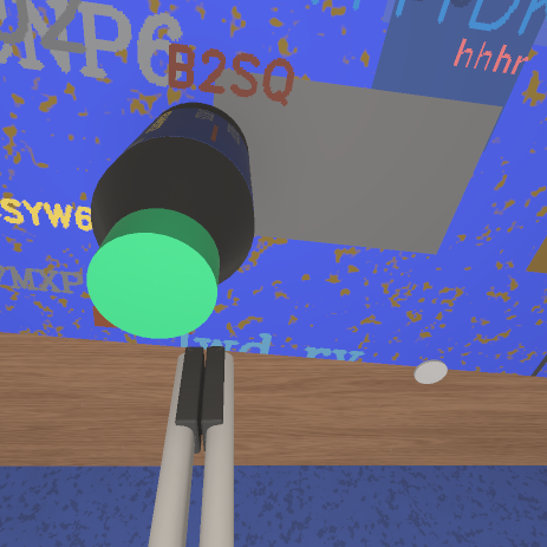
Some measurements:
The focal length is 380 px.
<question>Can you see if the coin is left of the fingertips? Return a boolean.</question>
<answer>False</answer>
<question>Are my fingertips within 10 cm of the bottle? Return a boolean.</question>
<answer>True</answer>
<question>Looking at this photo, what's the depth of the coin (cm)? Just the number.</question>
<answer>25.4</answer>
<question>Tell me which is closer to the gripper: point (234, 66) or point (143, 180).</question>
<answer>point (143, 180)</answer>
